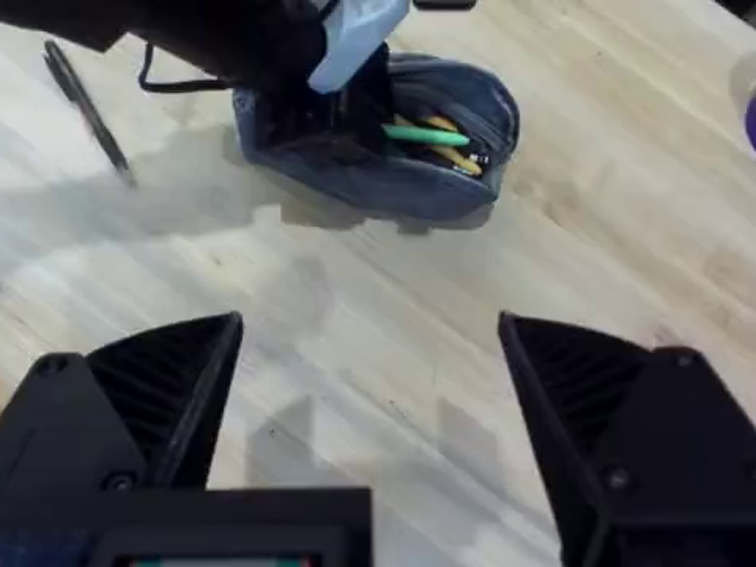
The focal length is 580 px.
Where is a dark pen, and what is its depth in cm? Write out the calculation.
Pixel: (63, 73)
Opposite edges: (45, 44), (133, 185)
Span in pixels = √((133 - 45)² + (185 - 44)²) = 166 px
True span ≈ 14.6 cm
Distance from the camera = focal length · true span / span in pixels = 580 · 14.6 / 166 = 51.0 cm
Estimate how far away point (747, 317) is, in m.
0.520
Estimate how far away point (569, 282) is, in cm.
50.7
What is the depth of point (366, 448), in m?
0.455
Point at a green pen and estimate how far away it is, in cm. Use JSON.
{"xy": [416, 134], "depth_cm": 47.4}
